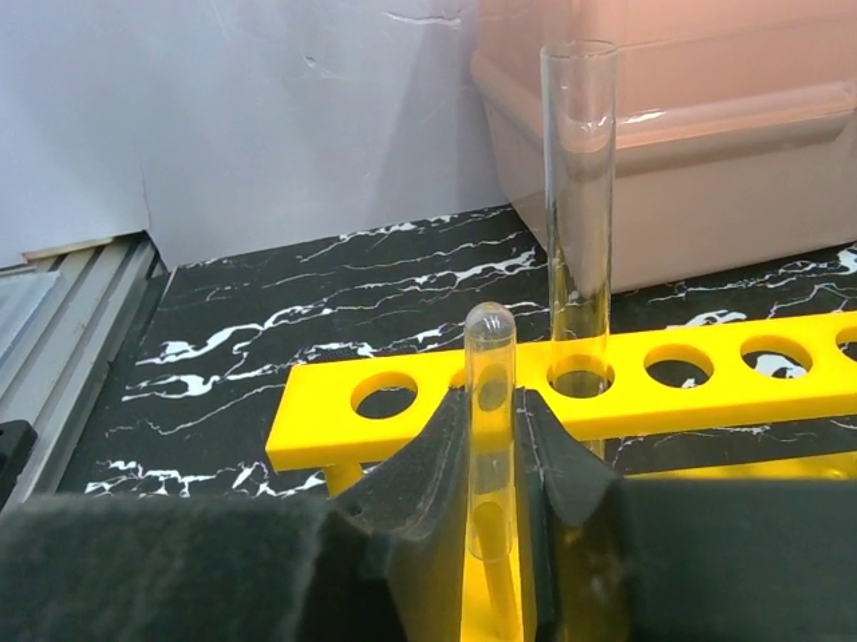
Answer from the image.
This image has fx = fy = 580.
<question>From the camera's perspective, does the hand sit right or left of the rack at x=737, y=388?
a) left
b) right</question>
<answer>a) left</answer>
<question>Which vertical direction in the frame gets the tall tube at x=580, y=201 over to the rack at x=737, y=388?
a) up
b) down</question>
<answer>b) down</answer>
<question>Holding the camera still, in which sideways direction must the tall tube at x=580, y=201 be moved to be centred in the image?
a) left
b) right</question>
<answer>a) left</answer>
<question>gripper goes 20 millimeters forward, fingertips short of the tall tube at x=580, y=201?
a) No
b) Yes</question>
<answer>b) Yes</answer>
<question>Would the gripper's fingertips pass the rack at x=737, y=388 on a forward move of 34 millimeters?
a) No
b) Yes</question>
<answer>b) Yes</answer>
